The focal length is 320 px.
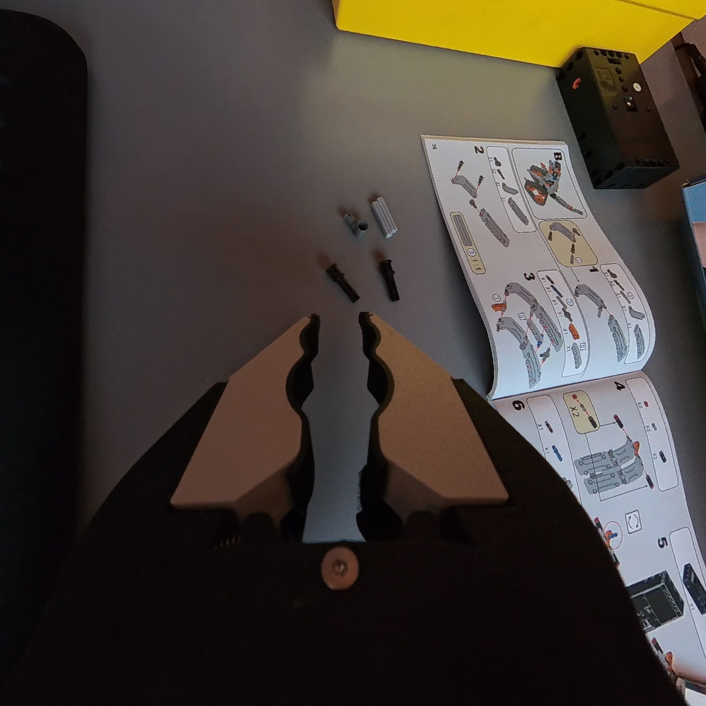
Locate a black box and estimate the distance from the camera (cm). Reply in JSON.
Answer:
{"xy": [616, 117], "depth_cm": 23.6}

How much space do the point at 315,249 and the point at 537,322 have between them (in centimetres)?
13.7

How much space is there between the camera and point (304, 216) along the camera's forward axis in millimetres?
183

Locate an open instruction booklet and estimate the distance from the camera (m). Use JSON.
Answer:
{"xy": [541, 274], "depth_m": 0.205}

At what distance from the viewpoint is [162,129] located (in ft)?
0.56

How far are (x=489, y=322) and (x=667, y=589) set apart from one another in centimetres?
19.1

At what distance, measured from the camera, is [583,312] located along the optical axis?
0.20 metres

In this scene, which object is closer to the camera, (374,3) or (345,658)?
(345,658)

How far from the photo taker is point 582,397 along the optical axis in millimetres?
204

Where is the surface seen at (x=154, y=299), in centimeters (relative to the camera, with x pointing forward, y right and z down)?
(15.3, -9.7, -2.6)

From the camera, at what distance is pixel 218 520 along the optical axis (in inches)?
2.40

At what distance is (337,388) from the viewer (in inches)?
6.67

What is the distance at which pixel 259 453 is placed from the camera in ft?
0.24

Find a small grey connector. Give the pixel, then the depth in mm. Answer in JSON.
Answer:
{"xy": [356, 226], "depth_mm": 181}

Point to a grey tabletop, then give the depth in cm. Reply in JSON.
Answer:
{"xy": [211, 130], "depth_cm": 17.7}

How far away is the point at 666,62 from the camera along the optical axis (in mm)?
311

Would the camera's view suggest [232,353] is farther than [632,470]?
No

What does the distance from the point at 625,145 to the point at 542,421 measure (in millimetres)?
212

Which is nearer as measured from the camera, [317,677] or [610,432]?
[317,677]

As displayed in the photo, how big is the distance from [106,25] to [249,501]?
267 mm

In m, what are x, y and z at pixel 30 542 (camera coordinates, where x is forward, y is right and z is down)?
(0.112, -0.115, 0.067)
